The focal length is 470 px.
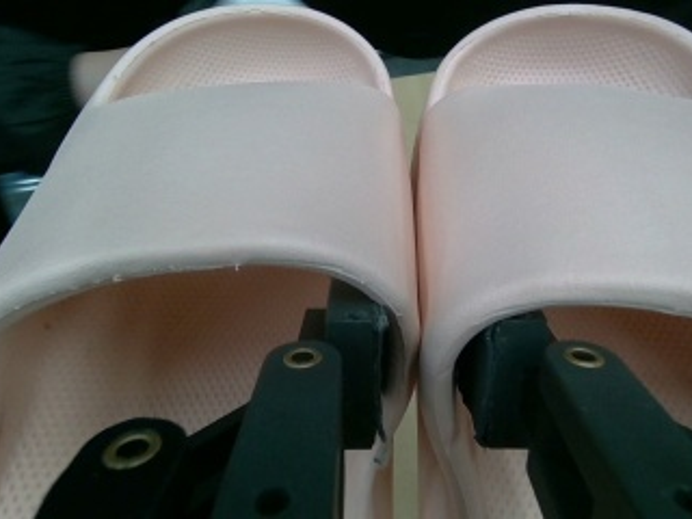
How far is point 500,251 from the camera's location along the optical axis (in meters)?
0.08

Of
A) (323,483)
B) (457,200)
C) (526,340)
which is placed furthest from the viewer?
(457,200)

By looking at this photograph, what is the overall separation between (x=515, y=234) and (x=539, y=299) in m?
0.01

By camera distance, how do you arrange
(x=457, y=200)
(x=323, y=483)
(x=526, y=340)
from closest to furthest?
(x=323, y=483) → (x=526, y=340) → (x=457, y=200)

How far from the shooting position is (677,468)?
0.05m

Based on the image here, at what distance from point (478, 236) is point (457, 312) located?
15 mm

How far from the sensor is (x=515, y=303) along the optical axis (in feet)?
0.24

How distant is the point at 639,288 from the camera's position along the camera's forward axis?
6.6 centimetres

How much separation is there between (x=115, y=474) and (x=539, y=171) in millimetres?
80

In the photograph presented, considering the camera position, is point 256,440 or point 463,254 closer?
point 256,440

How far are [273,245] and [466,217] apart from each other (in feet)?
0.12

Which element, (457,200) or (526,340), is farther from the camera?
(457,200)

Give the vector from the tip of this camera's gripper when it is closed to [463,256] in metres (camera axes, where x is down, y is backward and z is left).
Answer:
(-0.007, 0.029, -0.005)

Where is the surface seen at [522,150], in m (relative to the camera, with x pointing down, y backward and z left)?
(-0.022, -0.090, -0.035)

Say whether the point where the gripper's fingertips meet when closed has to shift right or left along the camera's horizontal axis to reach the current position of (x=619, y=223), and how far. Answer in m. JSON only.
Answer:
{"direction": "right", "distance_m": 0.028}

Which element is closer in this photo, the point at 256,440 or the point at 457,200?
the point at 256,440

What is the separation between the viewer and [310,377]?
0.214 ft

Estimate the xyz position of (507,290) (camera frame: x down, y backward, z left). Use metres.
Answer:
(0.005, -0.073, -0.026)

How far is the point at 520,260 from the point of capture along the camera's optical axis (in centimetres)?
7.5

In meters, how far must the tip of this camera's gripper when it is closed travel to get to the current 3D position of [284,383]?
0.06

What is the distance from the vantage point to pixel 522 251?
7.6cm

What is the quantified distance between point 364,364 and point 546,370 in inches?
1.10

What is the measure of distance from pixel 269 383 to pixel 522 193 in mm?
55

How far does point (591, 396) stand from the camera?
58 millimetres

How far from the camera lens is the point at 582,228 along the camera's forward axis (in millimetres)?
74

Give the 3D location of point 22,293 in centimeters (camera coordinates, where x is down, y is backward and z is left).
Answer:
(0.5, -7.8, 5.1)

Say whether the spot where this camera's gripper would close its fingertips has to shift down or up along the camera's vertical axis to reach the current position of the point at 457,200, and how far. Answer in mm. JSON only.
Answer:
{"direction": "up", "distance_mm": 18}
